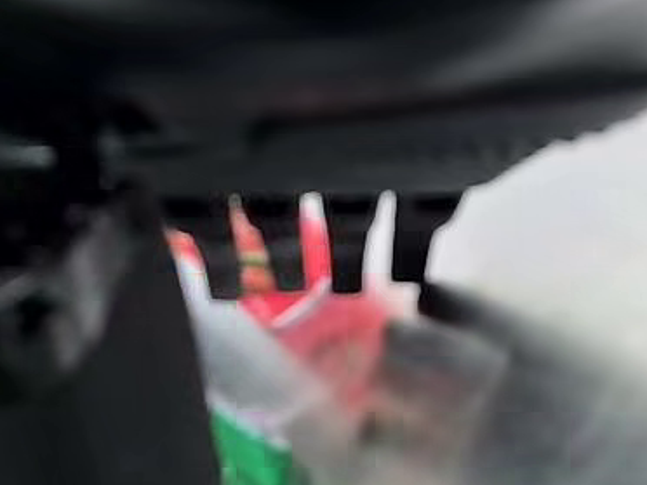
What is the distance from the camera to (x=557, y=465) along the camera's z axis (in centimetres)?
9.5

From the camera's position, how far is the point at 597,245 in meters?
0.13

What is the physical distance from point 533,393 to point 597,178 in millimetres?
74

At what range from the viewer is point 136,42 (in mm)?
49

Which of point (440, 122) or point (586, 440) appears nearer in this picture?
point (440, 122)

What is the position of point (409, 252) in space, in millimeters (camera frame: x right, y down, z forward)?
(23, 3, 140)

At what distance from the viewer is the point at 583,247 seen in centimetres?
13.4

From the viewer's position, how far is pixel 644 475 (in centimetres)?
8.0

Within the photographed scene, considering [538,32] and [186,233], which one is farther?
[186,233]

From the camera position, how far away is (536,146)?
6.9cm

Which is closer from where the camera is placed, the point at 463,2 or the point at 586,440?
the point at 463,2

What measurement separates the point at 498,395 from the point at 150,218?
0.09m

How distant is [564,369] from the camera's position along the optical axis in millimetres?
109

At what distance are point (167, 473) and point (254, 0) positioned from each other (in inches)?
2.26

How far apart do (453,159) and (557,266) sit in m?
0.08

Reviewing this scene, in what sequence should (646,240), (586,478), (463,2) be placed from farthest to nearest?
(646,240) > (586,478) > (463,2)

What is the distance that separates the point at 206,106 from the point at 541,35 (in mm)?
33

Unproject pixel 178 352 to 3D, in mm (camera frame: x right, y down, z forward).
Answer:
(-20, 15, 71)

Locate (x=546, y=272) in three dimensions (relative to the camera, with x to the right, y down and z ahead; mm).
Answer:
(60, 8, 139)

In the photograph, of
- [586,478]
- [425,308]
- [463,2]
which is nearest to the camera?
[463,2]

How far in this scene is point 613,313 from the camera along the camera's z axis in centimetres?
10.9

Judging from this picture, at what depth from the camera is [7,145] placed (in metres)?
0.06
